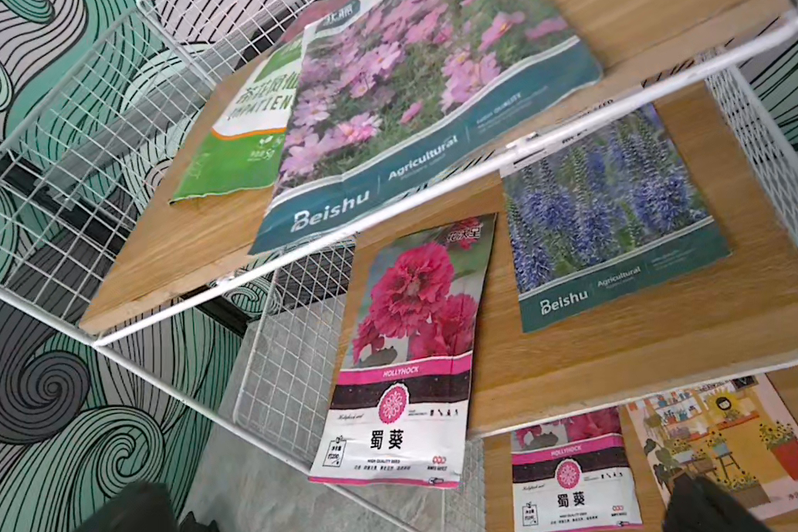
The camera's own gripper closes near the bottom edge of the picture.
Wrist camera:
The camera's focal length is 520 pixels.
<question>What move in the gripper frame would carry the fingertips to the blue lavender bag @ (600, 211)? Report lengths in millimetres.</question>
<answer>right 111 millimetres, down 49 millimetres, forward 211 millimetres</answer>
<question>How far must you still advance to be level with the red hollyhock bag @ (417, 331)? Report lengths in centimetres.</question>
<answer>20.5 centimetres</answer>
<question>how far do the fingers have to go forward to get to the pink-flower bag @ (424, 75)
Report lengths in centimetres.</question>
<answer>11.9 centimetres</answer>
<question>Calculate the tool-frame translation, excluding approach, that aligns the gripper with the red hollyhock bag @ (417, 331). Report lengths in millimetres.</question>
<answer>right 4 millimetres, down 127 millimetres</answer>
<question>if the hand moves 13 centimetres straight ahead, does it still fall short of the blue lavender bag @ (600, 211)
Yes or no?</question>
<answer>yes</answer>
